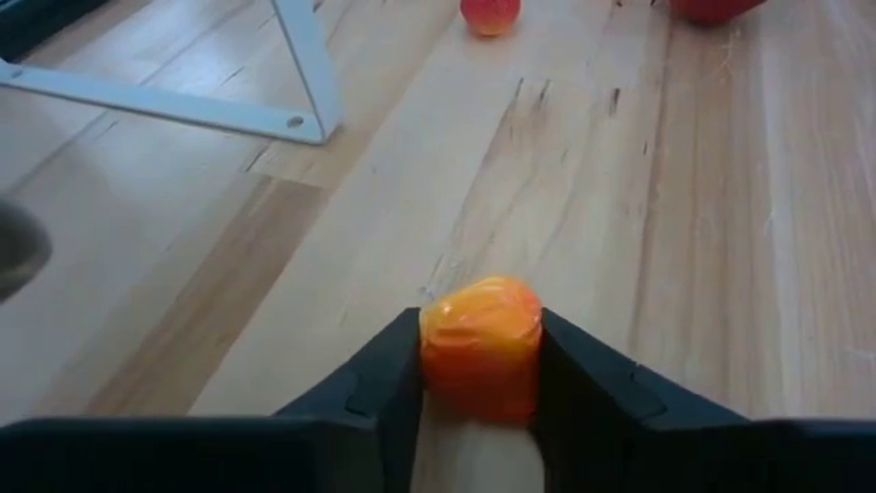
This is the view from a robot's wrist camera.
| depth reading for the small round orange fruit | 83mm |
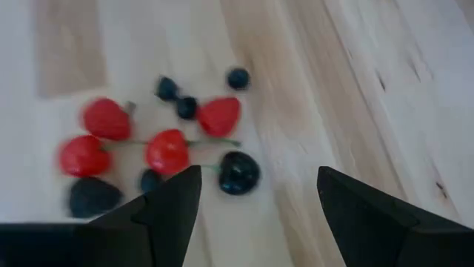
| depth reading for the dark berry | 127mm |
